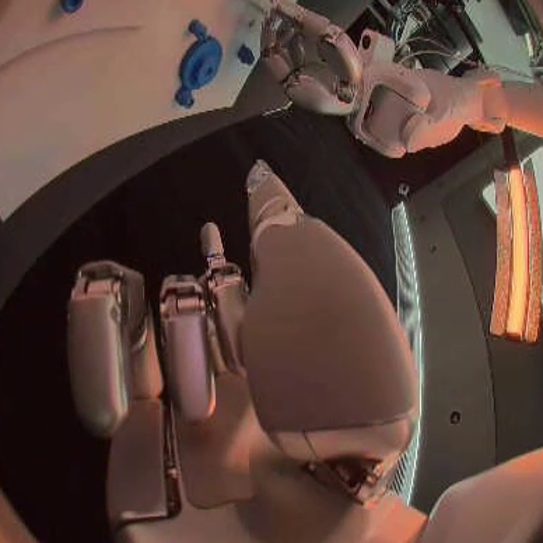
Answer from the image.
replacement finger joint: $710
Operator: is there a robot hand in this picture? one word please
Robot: yes
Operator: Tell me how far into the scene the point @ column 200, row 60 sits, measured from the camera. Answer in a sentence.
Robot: The point @ column 200, row 60 appears at a camera distance of 0.153 m.
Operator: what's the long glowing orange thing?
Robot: it looks like a bright strip of light, or a reflection of one.
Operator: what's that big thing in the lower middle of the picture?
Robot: it's a robotic hand with jointed fingers and a large thumb.
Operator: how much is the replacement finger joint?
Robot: the replacement finger joint costs $710.
